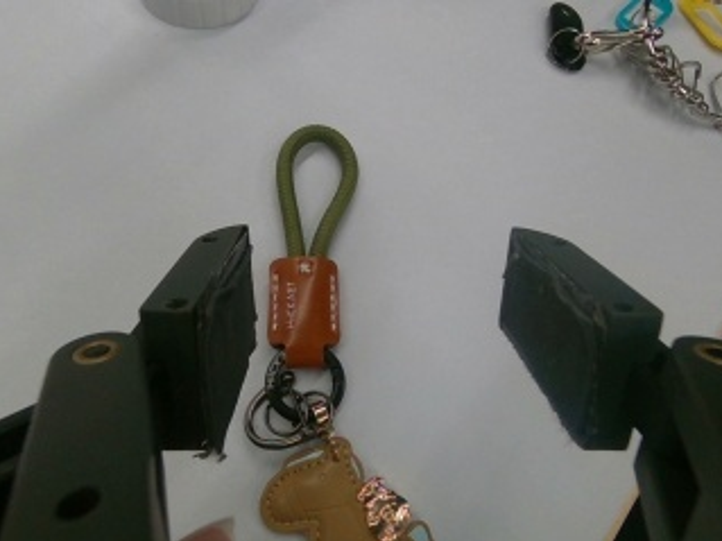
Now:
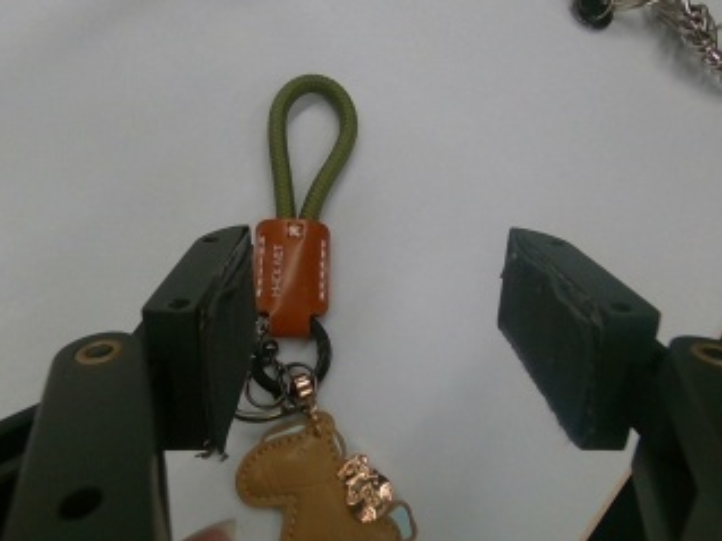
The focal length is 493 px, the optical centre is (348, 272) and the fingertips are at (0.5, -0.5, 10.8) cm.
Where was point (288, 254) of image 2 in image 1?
[300, 290]
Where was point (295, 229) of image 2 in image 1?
[305, 266]
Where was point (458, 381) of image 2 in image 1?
[470, 402]
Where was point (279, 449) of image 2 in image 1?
[300, 474]
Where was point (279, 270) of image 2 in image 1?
[293, 304]
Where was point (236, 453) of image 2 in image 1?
[259, 479]
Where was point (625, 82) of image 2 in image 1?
[603, 118]
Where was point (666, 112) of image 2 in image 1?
[643, 142]
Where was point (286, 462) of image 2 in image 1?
[307, 487]
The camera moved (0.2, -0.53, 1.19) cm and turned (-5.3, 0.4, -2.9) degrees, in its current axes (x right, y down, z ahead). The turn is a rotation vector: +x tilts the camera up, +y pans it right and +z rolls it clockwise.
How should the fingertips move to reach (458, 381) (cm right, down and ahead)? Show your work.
Match in image 1: (470, 402)
Lens distortion: small
With the camera's turn undone = (470, 402) rotated by (5.3, -0.4, 2.9) degrees = (458, 360)
Shift in y = 360 − 381 = -21 px
Pixels from centre = 360 − 272 = 88 px
Depth = (focal length × move down − pixels from centre × move ahead) ÷ shift = (493 × (-0.53) − 88 × 1.19) ÷ (-21) = (-261.29 − 104.72) ÷ (-21) = -366.01 ÷ (-21) = 17.4 cm
Right of the camera = (x − centre x) × depth ÷ focal length = (458 − 348) × 17.4 ÷ 493 = 3.9 cm
Down from the camera = (y − centre y) × depth ÷ focal length = (381 − 272) × 17.4 ÷ 493 = 3.8 cm
From the fingertips = (right, down, depth) − fingertips = (3.9, 3.8, 17.4) − (0.5, -0.5, 10.8) = (3.4, 4.3, 6.6) cm
Between the fingers? no
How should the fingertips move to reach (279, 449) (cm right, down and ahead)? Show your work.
Match in image 1: (300, 474)
Lens distortion: small
With the camera's turn undone = (300, 474) rotated by (5.3, -0.4, 2.9) degrees = (289, 420)
Shift in y = 420 − 449 = -29 px
Pixels from centre = 420 − 272 = 148 px
Depth = (focal length × move down − pixels from centre × move ahead) ÷ shift = (493 × (-0.53) − 148 × 1.19) ÷ (-29) = (-261.29 − 176.12) ÷ (-29) = -437.41 ÷ (-29) = 15.1 cm
Right of the camera = (x − centre x) × depth ÷ focal length = (279 − 348) × 15.1 ÷ 493 = -2.1 cm
Down from the camera = (y − centre y) × depth ÷ focal length = (449 − 272) × 15.1 ÷ 493 = 5.4 cm
From the fingertips = (right, down, depth) − fingertips = (-2.1, 5.4, 15.1) − (0.5, -0.5, 10.8) = (-2.6, 5.9, 4.3) cm
Between the fingers? no
